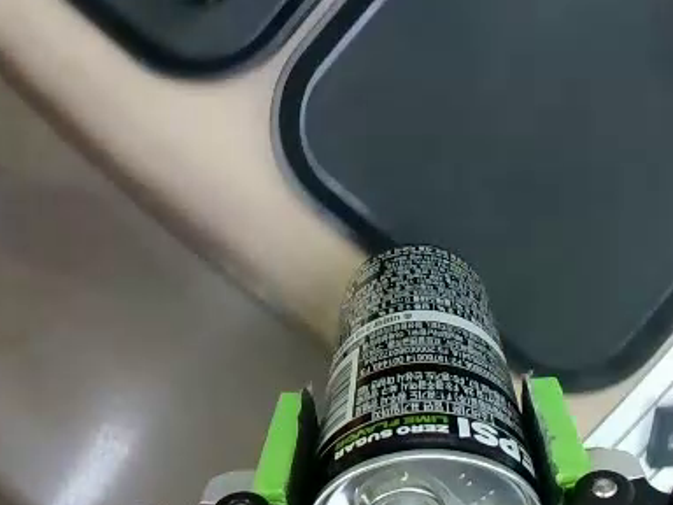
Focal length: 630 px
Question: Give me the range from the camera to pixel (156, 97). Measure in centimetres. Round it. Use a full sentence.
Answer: The depth of pixel (156, 97) is 34 centimetres.

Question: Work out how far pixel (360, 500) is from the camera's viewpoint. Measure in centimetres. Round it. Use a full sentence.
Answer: The scene depth at pixel (360, 500) is 11 centimetres.

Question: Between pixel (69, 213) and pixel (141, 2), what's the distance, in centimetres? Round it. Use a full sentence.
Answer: Going straight from pixel (69, 213) to pixel (141, 2) covers 13 centimetres.

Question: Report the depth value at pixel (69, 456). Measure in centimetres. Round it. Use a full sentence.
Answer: The depth of pixel (69, 456) is 39 centimetres.

